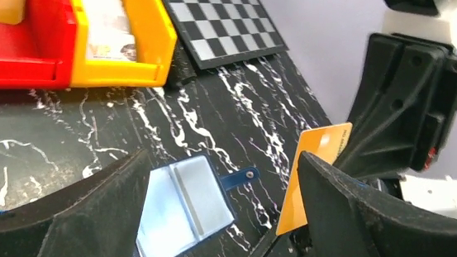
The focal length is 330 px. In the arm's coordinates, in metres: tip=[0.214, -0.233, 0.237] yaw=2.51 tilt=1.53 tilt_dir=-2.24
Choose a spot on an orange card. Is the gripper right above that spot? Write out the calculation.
Orange card: at (293, 203)
Spot straight below the gripper: (55, 251)
Offset right in the image: about 0.100 m
Offset up in the image: about 0.016 m
Image right, in the arm's axes = (cos(yaw), sin(yaw)) = (cos(2.51), sin(2.51)) = (-0.807, 0.590)
Image up, in the arm's axes = (-sin(yaw), cos(yaw)) = (-0.590, -0.807)
Move = offset right * image right + offset up * image up = 0.100 * (-0.807, 0.590) + 0.016 * (-0.590, -0.807) = (-0.090, 0.046) m
Target = tip + move = (0.214, -0.233) + (-0.090, 0.046) = (0.124, -0.187) m
Distance to move = sqrt((-0.090)^2 + 0.046^2) = 0.101 m
Lined up (within 0.02 m)? 0.101 >= 0.02, so no
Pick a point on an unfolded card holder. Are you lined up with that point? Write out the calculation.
Unfolded card holder: at (179, 207)
Spot straight below the gripper: (55, 251)
Offset right in the image: about 0.116 m
Offset up in the image: about 0.067 m
Image right, in the arm's axes = (cos(yaw), sin(yaw)) = (cos(2.51), sin(2.51)) = (-0.807, 0.590)
Image up, in the arm's axes = (-sin(yaw), cos(yaw)) = (-0.590, -0.807)
Move = offset right * image right + offset up * image up = 0.116 * (-0.807, 0.590) + 0.067 * (-0.590, -0.807) = (-0.133, 0.014) m
Target = tip + move = (0.214, -0.233) + (-0.133, 0.014) = (0.081, -0.219) m
Distance to move = sqrt((-0.133)^2 + 0.014^2) = 0.134 m
Lined up (within 0.02 m)? 0.134 >= 0.02, so no
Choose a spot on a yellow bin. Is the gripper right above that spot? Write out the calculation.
Yellow bin: at (154, 25)
Spot straight below the gripper: (55, 251)
Offset right in the image: about 0.018 m
Offset up in the image: about 0.261 m
Image right, in the arm's axes = (cos(yaw), sin(yaw)) = (cos(2.51), sin(2.51)) = (-0.807, 0.590)
Image up, in the arm's axes = (-sin(yaw), cos(yaw)) = (-0.590, -0.807)
Move = offset right * image right + offset up * image up = 0.018 * (-0.807, 0.590) + 0.261 * (-0.590, -0.807) = (-0.169, -0.200) m
Target = tip + move = (0.214, -0.233) + (-0.169, -0.200) = (0.045, -0.433) m
Distance to move = sqrt((-0.169)^2 + (-0.200)^2) = 0.262 m
Lined up (within 0.02 m)? 0.262 >= 0.02, so no
